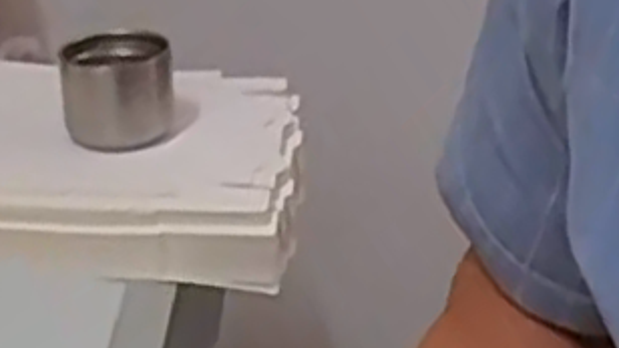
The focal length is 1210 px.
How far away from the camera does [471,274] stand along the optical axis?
0.45 m

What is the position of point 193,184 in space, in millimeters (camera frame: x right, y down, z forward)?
(-62, 5, 644)

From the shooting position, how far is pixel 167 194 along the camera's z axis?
0.63 meters

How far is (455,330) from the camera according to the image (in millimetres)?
437

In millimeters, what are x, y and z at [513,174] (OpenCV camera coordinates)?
(63, 0, 384)

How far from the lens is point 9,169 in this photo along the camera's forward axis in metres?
0.67

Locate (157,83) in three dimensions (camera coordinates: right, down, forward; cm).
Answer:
(-8.5, -5.1, 67.8)

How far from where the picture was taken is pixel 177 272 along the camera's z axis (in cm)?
62.0

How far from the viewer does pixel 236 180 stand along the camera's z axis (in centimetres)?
64.9

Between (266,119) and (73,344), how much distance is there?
189mm

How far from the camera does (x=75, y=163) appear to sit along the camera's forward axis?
0.68 metres

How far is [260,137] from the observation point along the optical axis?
71.3 centimetres

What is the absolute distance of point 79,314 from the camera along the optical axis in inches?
24.50

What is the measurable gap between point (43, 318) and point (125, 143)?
123 millimetres

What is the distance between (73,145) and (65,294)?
0.347 feet

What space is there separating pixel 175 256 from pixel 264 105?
16.6 cm
